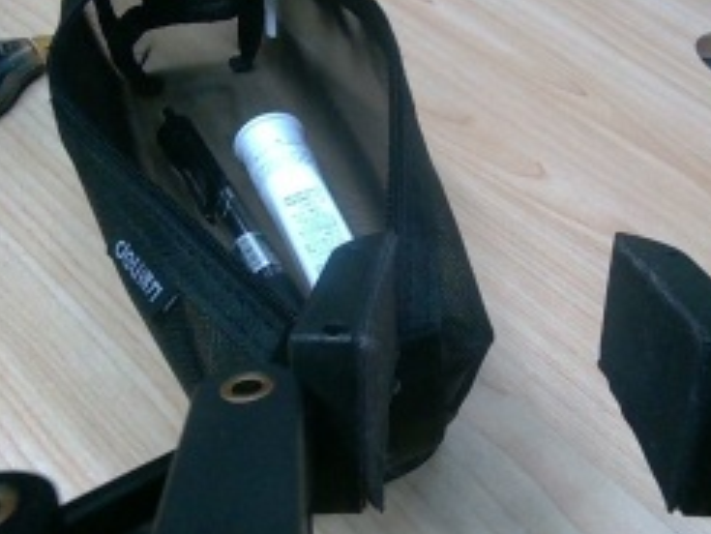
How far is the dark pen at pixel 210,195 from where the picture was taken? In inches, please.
9 inches
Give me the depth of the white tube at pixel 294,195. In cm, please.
22 centimetres
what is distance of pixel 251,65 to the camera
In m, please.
0.28 metres
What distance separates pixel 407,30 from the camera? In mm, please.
316 millimetres
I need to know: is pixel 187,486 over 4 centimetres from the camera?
yes
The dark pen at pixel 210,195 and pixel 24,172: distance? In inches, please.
3 inches
